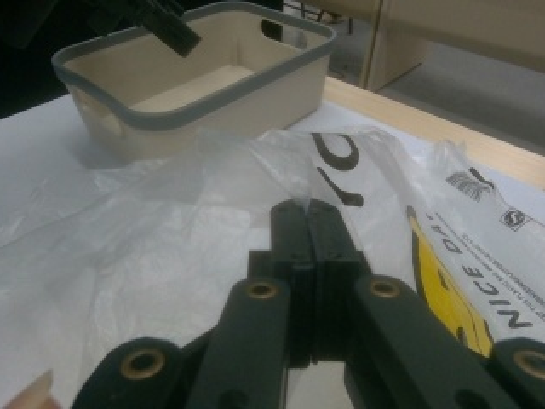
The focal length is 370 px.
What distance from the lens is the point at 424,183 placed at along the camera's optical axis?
32.8 centimetres

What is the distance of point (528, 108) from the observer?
1924mm

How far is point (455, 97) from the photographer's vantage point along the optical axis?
6.529 feet

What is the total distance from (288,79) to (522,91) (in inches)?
87.48

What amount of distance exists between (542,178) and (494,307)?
0.240 metres

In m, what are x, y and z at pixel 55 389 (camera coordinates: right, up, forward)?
(-0.136, -0.115, 0.228)

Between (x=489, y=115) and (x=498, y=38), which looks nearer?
(x=498, y=38)

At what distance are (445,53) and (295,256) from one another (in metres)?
2.771

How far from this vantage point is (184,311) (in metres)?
0.264

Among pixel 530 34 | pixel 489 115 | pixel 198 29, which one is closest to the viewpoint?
pixel 198 29

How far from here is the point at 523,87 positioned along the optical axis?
2.084 m

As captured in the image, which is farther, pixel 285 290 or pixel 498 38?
pixel 498 38

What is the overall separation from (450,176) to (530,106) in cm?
207.8

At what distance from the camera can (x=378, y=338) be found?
0.193 ft

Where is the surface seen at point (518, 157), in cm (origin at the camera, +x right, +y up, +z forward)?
(28.9, 5.5, 43.6)

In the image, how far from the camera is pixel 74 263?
29.3 cm

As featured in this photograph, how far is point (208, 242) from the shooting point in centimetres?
30.6

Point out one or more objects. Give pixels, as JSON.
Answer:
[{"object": "clear plastic bag", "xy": [162, 239]}, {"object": "bin", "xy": [189, 103]}]
